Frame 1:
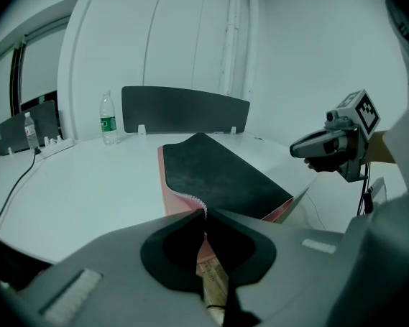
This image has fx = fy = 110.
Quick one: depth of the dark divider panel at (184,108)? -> 54.8 cm.
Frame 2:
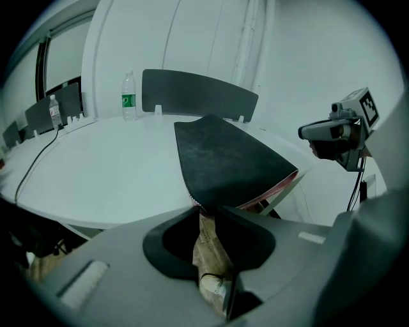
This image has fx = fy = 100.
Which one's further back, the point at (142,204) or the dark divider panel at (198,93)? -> The dark divider panel at (198,93).
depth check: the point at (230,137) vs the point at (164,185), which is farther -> The point at (230,137).
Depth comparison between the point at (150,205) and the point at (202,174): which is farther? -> The point at (202,174).
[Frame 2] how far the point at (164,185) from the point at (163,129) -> 24.0 cm.
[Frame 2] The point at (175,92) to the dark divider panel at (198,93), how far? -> 13.9 cm.
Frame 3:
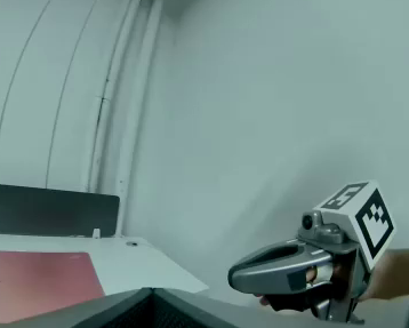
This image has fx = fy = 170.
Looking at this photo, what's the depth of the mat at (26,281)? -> 23.6 cm.
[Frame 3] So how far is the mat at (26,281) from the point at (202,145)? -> 89.9 cm.
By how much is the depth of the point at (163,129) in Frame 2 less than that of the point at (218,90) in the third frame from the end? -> 36.1 cm.
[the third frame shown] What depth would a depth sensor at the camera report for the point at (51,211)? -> 58.9 cm.
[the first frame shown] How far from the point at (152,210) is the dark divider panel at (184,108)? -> 54.3 cm.
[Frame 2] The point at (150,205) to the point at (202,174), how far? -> 8.4 cm.
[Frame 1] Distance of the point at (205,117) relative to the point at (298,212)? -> 96.8 cm.
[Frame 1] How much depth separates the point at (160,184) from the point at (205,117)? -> 40.5 cm.
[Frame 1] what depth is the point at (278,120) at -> 72.8 cm.
